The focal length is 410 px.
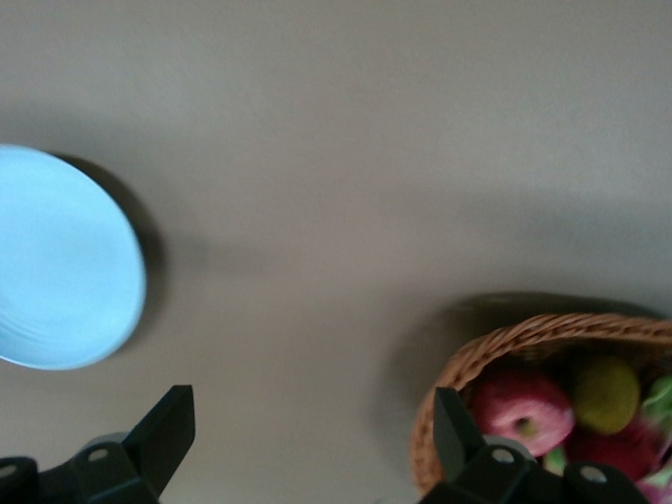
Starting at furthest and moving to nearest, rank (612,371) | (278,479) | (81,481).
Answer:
(278,479), (612,371), (81,481)

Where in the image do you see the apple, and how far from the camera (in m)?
(522,410), 0.299 m

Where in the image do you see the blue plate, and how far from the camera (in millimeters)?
(63, 264), 367 millimeters

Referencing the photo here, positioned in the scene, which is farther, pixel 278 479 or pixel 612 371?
pixel 278 479

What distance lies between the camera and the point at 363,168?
0.343 m

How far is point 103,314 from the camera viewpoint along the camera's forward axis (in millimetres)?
372

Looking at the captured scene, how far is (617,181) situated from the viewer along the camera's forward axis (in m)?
0.340

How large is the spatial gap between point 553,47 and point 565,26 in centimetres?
1.6

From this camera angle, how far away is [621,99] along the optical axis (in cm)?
32.3

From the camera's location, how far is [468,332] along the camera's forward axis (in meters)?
0.380

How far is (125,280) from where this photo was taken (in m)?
0.360

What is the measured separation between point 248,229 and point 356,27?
0.186 metres

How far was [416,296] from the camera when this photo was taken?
0.372 metres

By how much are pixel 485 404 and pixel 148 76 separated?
375 mm

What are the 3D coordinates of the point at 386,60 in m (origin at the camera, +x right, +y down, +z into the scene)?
(0.038, -0.155, 0.320)

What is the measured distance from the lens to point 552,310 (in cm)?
37.2

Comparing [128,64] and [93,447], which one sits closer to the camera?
[93,447]

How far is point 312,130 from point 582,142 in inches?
8.76

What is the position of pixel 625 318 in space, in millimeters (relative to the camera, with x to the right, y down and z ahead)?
(217, 47, 306)
